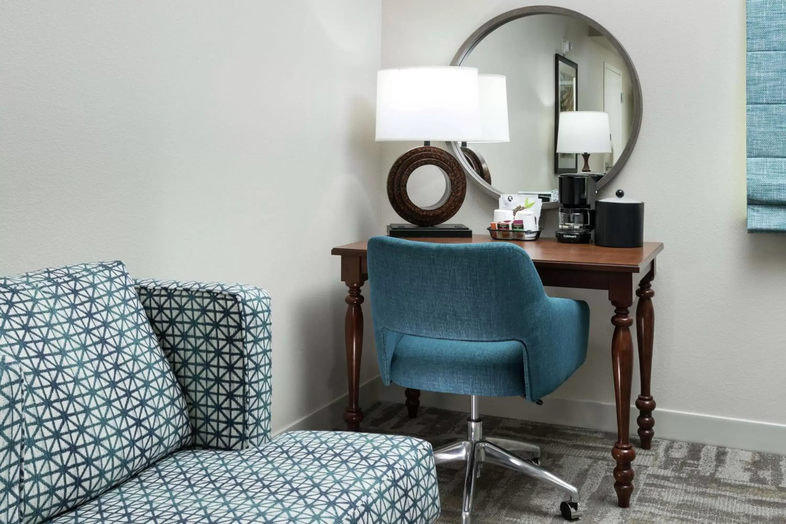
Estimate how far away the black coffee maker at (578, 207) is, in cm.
241.8
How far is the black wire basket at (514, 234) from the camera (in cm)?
250.2
